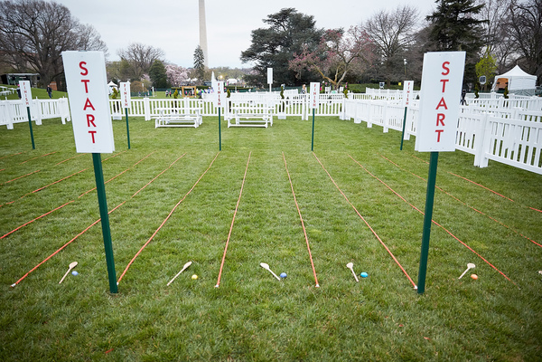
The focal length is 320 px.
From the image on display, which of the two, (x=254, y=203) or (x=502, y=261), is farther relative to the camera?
(x=254, y=203)

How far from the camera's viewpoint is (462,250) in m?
3.38

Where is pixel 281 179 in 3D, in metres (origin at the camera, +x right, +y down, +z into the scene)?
(0.19, -0.03, 5.91)

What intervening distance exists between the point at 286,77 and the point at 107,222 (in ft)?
142

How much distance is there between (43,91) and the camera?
3475 centimetres

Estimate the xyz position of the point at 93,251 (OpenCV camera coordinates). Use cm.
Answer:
(-189, 75, 336)

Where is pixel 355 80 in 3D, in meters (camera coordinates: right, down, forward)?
(12.33, -14.57, 46.03)

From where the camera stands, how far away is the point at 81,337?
218 cm

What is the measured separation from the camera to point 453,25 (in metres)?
34.0

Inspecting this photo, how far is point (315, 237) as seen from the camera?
365 centimetres

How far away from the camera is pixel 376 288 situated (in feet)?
8.95

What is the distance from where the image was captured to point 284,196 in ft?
16.4

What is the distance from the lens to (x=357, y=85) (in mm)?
41562

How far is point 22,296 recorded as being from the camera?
261 cm

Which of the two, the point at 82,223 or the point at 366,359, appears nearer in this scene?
the point at 366,359

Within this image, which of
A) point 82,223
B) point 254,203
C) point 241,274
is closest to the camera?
point 241,274

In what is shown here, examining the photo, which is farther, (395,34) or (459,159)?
(395,34)

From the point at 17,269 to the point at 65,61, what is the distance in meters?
2.11

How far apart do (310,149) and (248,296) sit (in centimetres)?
635

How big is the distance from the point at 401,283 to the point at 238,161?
5.07 metres

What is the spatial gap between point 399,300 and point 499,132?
5.58 m

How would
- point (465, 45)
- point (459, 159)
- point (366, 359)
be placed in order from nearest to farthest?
point (366, 359), point (459, 159), point (465, 45)

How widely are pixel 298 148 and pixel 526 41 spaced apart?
1538 inches
